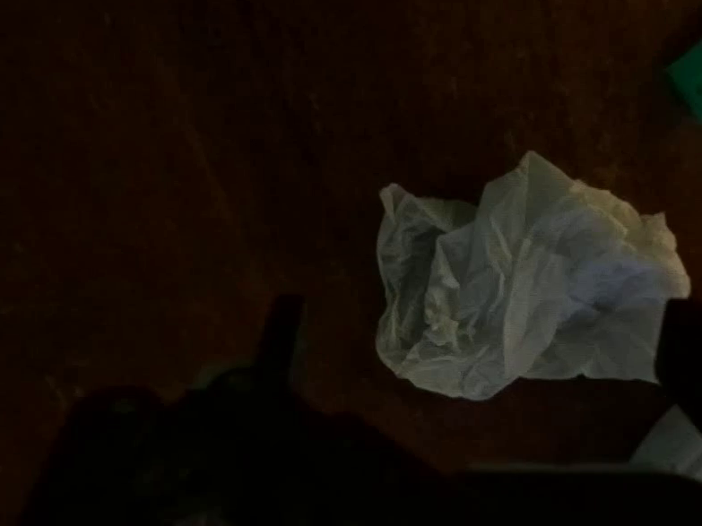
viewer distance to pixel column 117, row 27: 25.3 centimetres
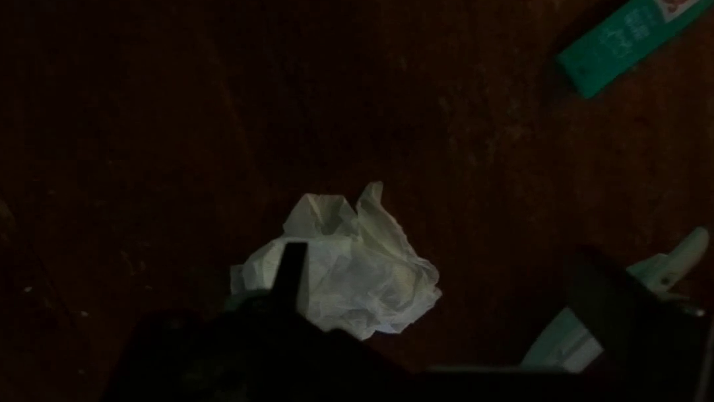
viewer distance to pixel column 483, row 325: 35.7 centimetres
